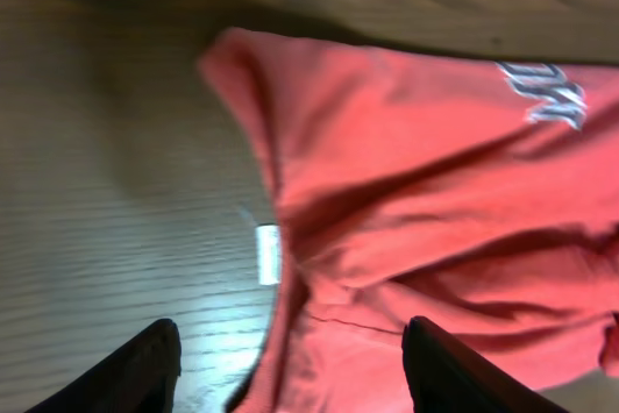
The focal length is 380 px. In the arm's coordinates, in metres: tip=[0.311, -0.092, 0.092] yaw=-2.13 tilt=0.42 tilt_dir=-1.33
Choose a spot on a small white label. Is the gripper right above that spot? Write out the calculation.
Small white label: at (268, 232)
Where the gripper would land: (230, 239)
Gap right in the image: about 0.020 m
Gap up in the image: about 0.003 m
Image right, in the arm's axes = (cos(yaw), sin(yaw)) = (cos(-2.13), sin(-2.13)) = (-0.531, -0.848)
Image up, in the arm's axes = (-sin(yaw), cos(yaw)) = (0.848, -0.531)
Move = gap right * image right + gap up * image up = 0.020 * (-0.531, -0.848) + 0.003 * (0.848, -0.531) = (-0.008, -0.019) m
New position = tip + move = (0.311, -0.092) + (-0.008, -0.019) = (0.303, -0.111) m
Distance to move = sqrt((-0.008)^2 + (-0.019)^2) = 0.021 m
Lined up (within 0.02 m)? 0.021 >= 0.02, so no
